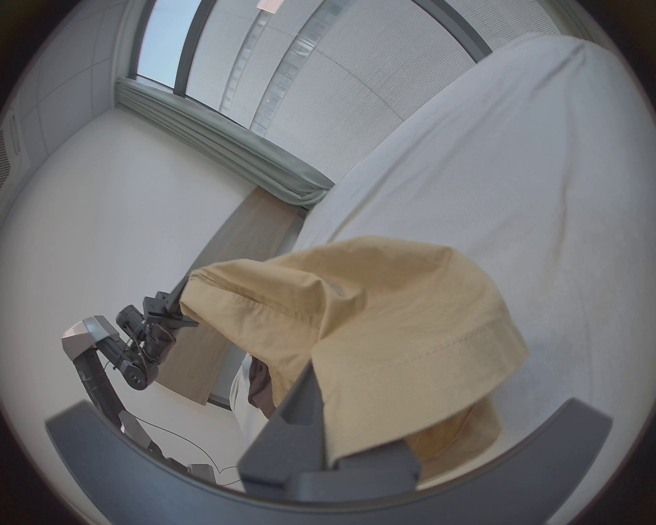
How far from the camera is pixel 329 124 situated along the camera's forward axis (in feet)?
3.233

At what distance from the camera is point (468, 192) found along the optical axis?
9.02 inches

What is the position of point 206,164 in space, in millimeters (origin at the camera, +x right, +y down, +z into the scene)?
(-976, -789, 1139)

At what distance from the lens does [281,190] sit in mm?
1237

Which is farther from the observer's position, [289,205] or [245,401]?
[289,205]

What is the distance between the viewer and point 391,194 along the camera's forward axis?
1.459 ft

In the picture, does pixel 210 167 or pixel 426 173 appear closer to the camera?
pixel 426 173

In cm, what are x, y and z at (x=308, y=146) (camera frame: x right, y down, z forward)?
(-13.7, -83.8, 113.1)

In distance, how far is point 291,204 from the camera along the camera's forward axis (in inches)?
51.81

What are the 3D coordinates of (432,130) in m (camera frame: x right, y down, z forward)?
(0.333, -0.424, 0.430)

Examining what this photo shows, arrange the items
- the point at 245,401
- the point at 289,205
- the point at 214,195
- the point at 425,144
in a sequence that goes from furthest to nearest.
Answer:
1. the point at 289,205
2. the point at 214,195
3. the point at 245,401
4. the point at 425,144

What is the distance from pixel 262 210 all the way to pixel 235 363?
39.70 inches

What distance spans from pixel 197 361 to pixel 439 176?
1166 mm

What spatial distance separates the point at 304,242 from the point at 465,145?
0.826 m

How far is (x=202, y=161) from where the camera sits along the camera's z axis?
1.127 m

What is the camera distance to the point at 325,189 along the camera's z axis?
1.279 meters

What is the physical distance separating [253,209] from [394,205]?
1.071m

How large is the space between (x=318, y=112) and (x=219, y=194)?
0.891 metres

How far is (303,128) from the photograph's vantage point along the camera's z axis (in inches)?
40.52

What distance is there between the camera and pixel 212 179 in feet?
3.699

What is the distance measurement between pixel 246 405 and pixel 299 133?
1.524 m

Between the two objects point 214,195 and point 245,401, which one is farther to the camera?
point 214,195

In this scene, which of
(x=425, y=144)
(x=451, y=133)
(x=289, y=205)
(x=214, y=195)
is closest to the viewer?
(x=451, y=133)
